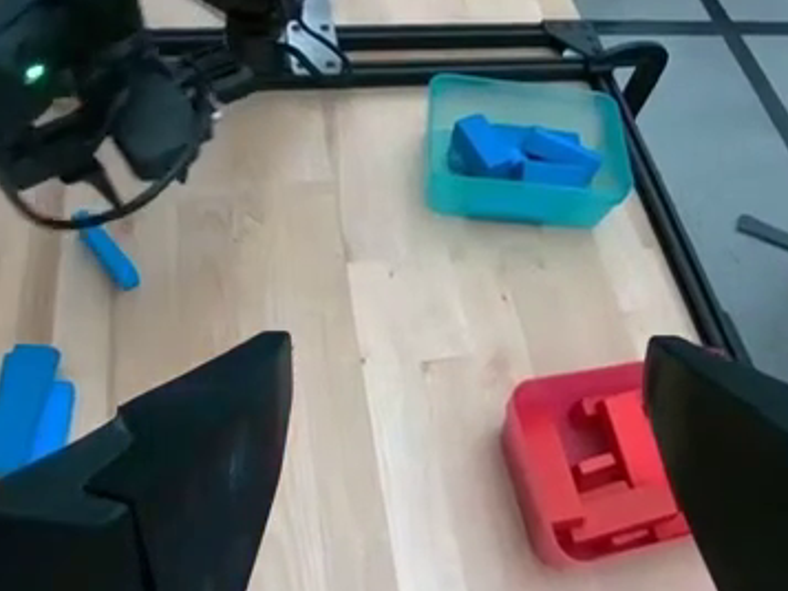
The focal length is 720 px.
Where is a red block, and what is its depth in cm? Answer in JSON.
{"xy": [599, 508], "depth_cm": 48.8}
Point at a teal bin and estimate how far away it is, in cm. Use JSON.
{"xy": [574, 109], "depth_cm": 74.5}
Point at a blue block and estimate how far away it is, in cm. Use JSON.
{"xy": [120, 265], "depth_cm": 57.3}
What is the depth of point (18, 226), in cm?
59.8
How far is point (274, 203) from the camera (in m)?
0.649
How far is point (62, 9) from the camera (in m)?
0.381
